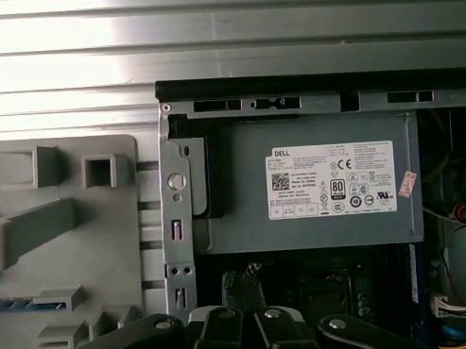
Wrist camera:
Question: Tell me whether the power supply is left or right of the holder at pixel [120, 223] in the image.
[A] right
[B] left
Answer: A

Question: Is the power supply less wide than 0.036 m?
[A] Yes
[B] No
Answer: B

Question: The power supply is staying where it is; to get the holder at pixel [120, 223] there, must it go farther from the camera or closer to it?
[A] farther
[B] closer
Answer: B

